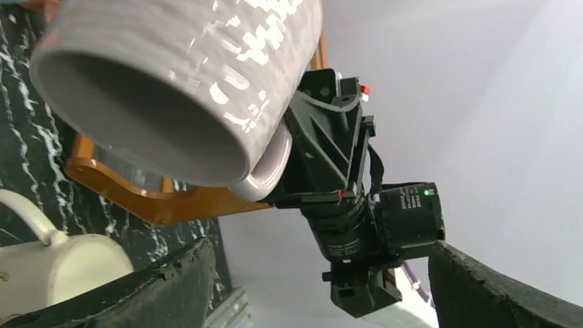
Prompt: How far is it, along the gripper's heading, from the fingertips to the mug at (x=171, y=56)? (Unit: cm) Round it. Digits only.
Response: 3

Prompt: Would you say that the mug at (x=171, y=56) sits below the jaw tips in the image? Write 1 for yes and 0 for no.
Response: 0

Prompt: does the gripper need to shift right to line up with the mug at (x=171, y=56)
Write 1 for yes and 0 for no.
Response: 0

